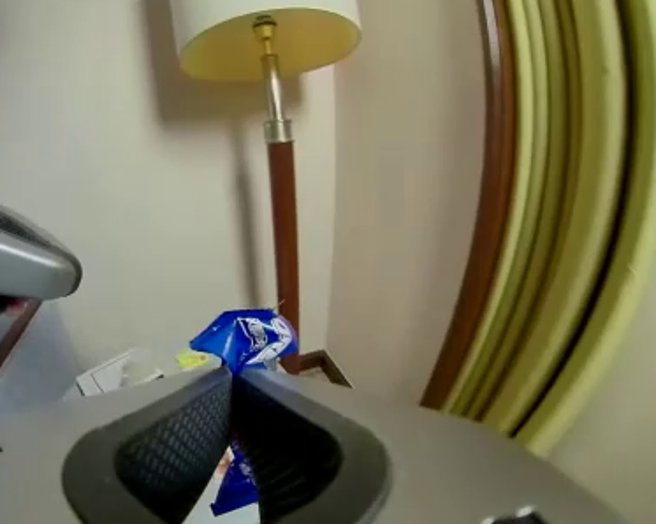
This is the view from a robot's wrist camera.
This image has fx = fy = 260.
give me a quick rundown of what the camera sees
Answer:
A dark gripper at the bottom of the view has a shiny blue packet at its jaws. Behind it is a lamp with a wooden pole and a pale shade, set against light walls. Curved-looking brown and yellow-green strips run down the right side, and some small white and yellow items sit at lower left.
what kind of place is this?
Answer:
It looks like the corner of an indoor room with plain, light-coloured walls.
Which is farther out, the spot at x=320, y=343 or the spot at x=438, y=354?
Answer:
the spot at x=320, y=343
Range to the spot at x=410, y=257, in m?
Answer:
0.735 m
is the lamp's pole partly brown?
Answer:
Yes, the lower part of the pole is reddish brown.
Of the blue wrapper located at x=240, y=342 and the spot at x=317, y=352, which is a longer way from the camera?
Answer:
the spot at x=317, y=352
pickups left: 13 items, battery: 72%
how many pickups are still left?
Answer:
There are 13 items left to pick up.
